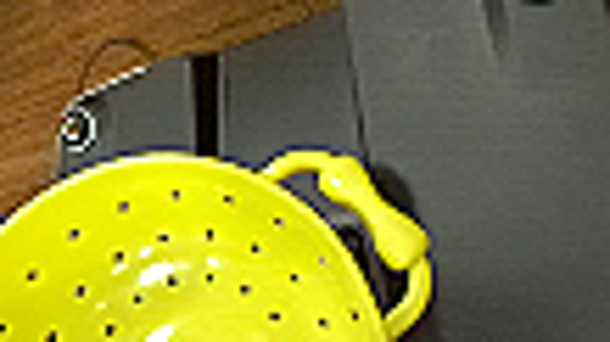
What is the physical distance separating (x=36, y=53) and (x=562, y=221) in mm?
1015

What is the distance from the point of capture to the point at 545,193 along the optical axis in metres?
0.381

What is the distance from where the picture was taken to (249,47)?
24.13 inches

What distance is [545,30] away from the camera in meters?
0.399

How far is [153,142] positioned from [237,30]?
30.6 centimetres

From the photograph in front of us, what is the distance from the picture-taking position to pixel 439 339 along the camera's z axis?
392 mm

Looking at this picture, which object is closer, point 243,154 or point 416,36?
point 416,36

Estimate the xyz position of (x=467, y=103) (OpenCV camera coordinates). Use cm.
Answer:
(13.5, -5.6, 41.9)

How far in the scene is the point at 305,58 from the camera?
56.4 cm

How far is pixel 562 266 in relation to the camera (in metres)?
0.365

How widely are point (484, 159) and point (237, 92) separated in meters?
0.312

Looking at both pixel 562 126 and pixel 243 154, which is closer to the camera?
pixel 562 126

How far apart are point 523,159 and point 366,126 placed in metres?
0.134

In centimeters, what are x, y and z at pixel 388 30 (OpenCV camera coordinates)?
(7.7, -12.9, 46.3)

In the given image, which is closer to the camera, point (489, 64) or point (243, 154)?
point (489, 64)

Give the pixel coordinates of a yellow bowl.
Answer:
(153,316)

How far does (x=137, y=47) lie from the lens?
888mm

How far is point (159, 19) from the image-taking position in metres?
0.896
